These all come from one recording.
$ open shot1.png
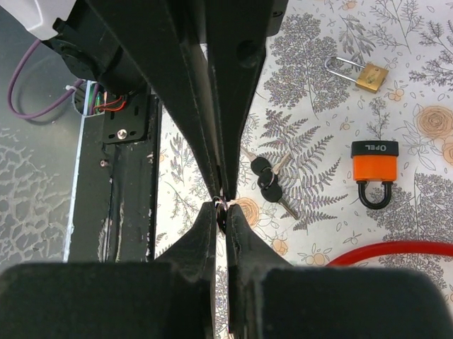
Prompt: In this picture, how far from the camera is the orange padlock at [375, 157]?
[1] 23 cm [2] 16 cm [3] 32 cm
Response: 3

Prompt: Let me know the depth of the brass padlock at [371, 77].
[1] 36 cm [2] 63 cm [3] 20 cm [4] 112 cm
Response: 1

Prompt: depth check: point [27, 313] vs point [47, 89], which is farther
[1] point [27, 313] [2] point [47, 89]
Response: 2

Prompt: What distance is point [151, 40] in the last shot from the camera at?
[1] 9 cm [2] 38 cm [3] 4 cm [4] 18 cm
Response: 1

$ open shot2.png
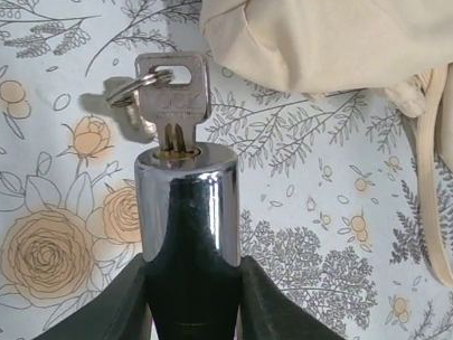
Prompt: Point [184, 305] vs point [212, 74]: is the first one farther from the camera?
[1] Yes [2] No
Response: 2

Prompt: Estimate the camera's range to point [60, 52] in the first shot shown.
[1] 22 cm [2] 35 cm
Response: 2

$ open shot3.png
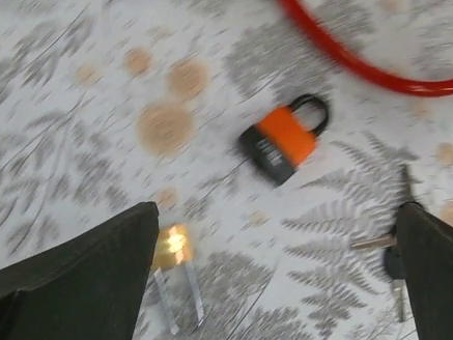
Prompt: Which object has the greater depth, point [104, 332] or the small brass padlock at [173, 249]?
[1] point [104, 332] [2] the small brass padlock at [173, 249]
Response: 2

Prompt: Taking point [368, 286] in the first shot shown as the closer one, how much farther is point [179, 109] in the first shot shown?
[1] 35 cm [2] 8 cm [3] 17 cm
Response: 2

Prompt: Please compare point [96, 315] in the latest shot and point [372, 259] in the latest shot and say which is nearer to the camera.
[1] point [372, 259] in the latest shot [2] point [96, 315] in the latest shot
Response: 2

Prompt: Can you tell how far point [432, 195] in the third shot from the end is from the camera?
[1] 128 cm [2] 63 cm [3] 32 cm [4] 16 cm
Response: 3

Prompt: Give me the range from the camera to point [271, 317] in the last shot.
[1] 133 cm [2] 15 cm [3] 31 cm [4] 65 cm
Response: 3

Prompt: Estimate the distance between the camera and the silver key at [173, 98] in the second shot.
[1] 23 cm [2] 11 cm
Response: 2

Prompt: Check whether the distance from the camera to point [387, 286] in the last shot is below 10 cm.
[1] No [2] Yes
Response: 1

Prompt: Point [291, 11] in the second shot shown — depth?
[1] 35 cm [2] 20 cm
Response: 2

